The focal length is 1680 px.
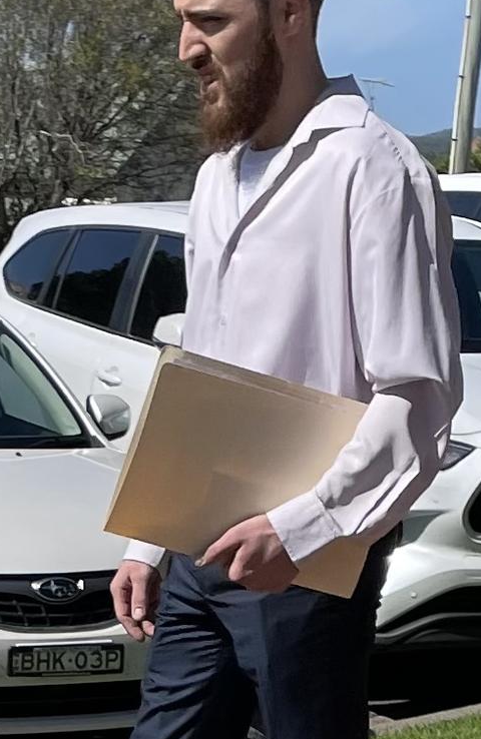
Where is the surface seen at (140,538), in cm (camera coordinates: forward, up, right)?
(260, -26, -15)

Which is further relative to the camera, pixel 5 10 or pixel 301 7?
pixel 5 10

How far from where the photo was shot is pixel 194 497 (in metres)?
2.54

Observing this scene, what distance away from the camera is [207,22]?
268cm

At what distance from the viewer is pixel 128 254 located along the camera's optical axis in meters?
8.81

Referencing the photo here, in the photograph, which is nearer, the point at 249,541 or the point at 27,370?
the point at 249,541

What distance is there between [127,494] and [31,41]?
40782mm

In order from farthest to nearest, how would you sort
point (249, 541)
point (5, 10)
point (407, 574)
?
point (5, 10) > point (407, 574) > point (249, 541)

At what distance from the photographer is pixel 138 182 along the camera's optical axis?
44060 mm

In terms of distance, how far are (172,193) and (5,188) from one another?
4.41m

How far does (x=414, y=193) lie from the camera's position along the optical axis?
8.41 ft

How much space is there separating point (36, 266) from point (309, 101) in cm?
698

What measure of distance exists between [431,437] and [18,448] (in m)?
3.97

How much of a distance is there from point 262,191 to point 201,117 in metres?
0.21

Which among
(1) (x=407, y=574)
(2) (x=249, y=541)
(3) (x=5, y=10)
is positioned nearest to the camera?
(2) (x=249, y=541)

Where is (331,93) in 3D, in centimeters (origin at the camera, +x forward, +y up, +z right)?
(276, 45, 15)

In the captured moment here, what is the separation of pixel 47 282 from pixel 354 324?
698 cm

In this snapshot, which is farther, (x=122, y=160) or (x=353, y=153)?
(x=122, y=160)

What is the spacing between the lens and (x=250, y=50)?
2660 millimetres

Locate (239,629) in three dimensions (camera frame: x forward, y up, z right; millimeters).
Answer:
(2734, -423, -1)

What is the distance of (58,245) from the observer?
949 centimetres

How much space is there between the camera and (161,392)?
2.49 meters

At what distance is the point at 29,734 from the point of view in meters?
5.21
